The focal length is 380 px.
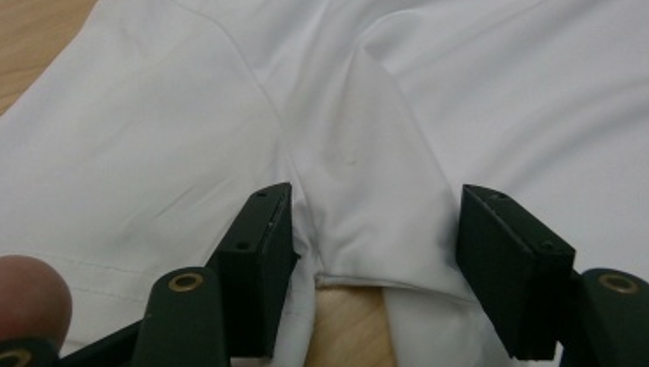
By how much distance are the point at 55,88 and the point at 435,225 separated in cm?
14.0

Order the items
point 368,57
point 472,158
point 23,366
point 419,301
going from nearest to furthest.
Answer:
point 23,366 → point 419,301 → point 472,158 → point 368,57

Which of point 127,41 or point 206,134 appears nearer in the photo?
point 206,134

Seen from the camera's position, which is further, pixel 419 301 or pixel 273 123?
pixel 273 123

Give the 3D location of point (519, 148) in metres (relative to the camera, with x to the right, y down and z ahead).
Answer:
(0.061, -0.011, 0.116)

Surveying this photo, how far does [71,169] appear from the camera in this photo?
0.389 feet

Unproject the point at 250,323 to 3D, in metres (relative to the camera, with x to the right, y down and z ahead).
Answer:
(-0.014, 0.026, 0.071)

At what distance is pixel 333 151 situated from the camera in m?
0.116

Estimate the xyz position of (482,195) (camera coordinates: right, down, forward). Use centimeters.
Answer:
(3.9, 0.3, 9.1)

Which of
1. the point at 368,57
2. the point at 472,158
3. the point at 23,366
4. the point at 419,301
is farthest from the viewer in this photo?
the point at 368,57

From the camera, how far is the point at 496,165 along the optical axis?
0.110 m

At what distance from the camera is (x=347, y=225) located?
0.099 meters

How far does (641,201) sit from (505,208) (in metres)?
0.061

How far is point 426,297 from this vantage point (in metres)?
0.091

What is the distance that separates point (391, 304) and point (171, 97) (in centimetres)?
9.7

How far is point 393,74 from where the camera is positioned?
0.467ft

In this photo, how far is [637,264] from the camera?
0.302ft

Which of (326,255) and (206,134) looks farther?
(206,134)

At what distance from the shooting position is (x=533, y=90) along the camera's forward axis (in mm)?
136

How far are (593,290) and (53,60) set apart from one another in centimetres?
18.3

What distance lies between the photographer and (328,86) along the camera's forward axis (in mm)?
137

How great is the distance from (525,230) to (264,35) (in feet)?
0.403

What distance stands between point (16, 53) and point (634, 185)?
221 millimetres
